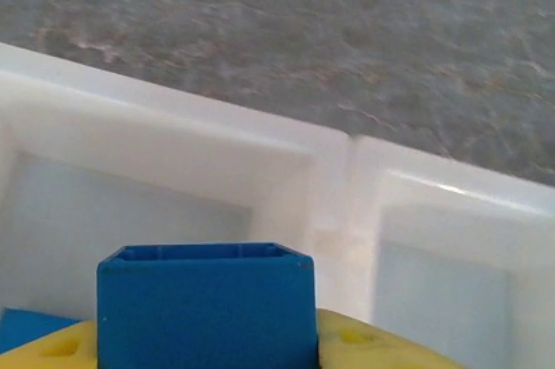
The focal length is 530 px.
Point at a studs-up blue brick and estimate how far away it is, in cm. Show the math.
Position in the image: (206, 326)
Opposite edges: (98, 357), (317, 357)
Span in the image = 317 − 98 = 219 px
Real span ≈ 3.1 cm
Distance from the camera = focal length × real span / span in the image = 530 × 3.1 / 219 = 7.5 cm
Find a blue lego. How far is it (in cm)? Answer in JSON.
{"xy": [22, 326], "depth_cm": 17.0}
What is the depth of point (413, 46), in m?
0.27
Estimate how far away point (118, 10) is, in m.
0.25
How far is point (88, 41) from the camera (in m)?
0.24
